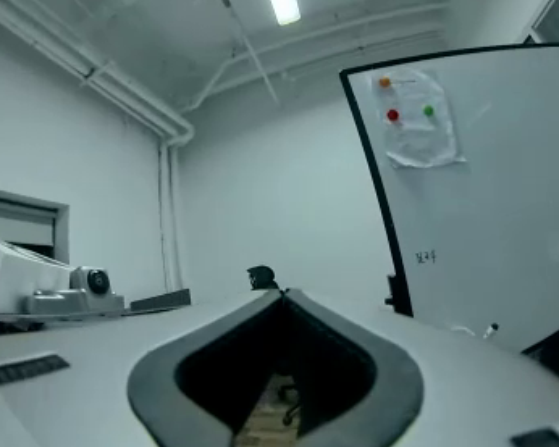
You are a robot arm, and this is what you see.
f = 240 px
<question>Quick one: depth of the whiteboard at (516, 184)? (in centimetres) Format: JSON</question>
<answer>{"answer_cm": 49.4}</answer>
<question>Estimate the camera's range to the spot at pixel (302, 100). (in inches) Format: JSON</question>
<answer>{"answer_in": 104.9}</answer>
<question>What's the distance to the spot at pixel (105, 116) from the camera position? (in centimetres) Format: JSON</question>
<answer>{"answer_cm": 197.1}</answer>
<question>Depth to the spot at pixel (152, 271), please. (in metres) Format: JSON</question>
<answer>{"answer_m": 2.376}</answer>
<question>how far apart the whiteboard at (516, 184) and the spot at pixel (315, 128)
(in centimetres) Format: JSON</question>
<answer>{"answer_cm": 233.5}</answer>
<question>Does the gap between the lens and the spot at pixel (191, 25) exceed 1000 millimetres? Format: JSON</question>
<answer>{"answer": true}</answer>
